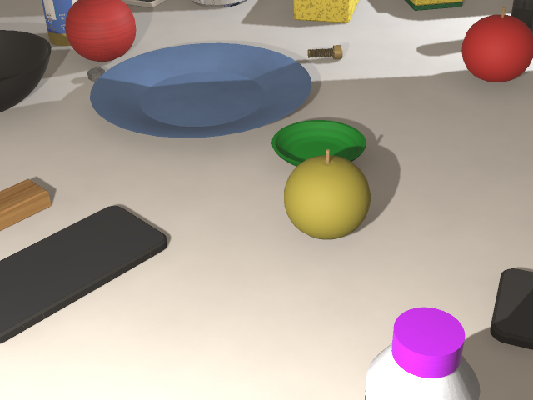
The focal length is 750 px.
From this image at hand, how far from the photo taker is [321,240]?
1.790 ft

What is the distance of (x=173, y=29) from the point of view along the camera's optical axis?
91.0cm

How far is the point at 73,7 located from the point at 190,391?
0.513 meters

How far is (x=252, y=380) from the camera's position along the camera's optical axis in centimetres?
43.4

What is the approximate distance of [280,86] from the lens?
744mm

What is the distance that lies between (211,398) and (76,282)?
0.136 metres

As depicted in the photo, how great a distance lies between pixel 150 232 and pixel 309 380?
17.6 centimetres

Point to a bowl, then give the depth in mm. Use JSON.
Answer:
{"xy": [317, 140], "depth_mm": 662}

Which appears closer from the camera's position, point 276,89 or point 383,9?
point 276,89

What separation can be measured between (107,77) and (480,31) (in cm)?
37.3

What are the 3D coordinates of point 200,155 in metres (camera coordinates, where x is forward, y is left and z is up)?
(0.654, 0.058, 0.039)

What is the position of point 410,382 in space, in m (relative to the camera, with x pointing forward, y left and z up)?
(0.317, -0.061, -0.077)

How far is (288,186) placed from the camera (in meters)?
0.530

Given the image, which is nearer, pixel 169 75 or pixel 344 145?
pixel 344 145

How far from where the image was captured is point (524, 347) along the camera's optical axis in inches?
17.64

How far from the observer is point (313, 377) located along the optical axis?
0.435 meters

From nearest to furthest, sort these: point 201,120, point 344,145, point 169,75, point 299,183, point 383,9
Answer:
point 299,183, point 344,145, point 201,120, point 169,75, point 383,9

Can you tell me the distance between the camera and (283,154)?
2.081 ft
